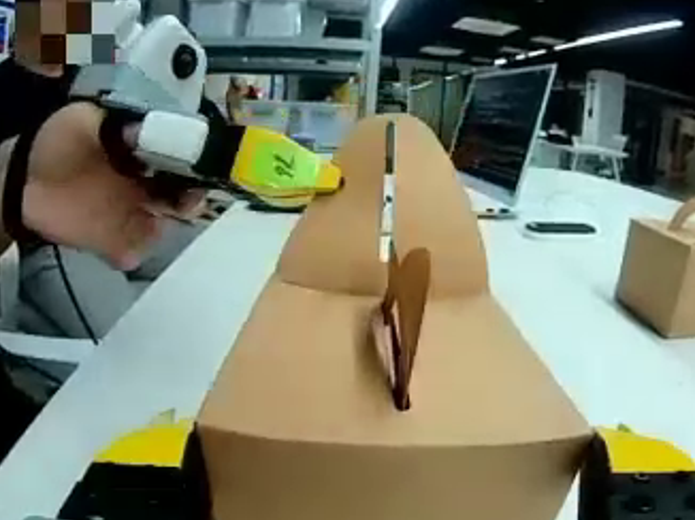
Q1. Give me the depth of the spot at pixel (201, 22). Report lengths in centimetres. No need to be exact.
A1. 215 cm

Q2. Give me the depth of the spot at pixel (666, 107). Report lengths in centimetres. No need to be exact.
A2. 430 cm

Q3. Give me the depth of the spot at pixel (681, 412). Report lengths in centimetres. No need to be exact.
A3. 21 cm

